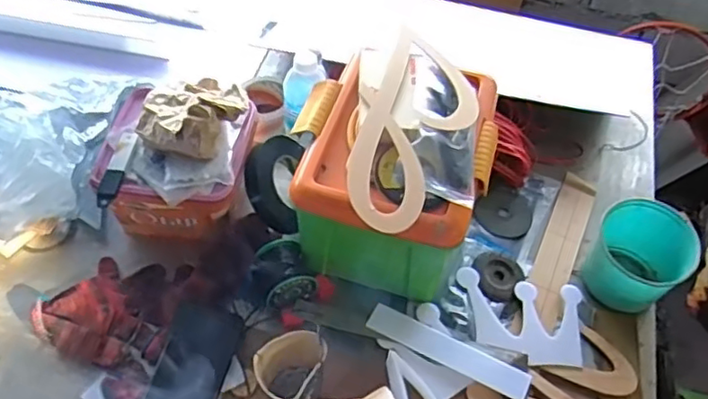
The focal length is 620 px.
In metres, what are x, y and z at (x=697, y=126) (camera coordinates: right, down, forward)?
(0.914, -0.195, 1.653)

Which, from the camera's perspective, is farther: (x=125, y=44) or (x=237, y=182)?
(x=125, y=44)

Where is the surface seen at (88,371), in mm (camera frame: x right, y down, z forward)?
(-327, 212, 766)

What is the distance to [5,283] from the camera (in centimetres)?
84.9

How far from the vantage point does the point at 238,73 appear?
1.113 metres

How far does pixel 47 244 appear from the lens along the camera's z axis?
2.882 feet

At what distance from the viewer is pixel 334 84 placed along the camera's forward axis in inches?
32.27

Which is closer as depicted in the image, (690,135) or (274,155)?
(274,155)

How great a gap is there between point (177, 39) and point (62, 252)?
477mm

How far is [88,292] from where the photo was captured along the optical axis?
0.816 meters

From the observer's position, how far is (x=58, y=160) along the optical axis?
717 mm

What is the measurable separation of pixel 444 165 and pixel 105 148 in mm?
448

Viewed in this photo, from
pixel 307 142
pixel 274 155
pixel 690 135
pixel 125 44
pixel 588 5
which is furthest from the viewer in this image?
pixel 588 5

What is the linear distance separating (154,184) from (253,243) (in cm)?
15.2

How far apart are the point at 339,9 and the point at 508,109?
38.8 centimetres

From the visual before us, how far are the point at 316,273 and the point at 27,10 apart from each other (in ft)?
3.026

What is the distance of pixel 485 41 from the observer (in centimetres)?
115.1

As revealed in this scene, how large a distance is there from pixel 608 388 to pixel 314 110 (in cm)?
50.8

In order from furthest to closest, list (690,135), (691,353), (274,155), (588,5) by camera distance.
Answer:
(588,5)
(690,135)
(691,353)
(274,155)

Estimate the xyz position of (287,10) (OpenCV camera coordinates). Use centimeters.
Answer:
(-12.9, -36.4, 119.7)

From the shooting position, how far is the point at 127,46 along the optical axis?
1.125m

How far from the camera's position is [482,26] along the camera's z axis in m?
1.199
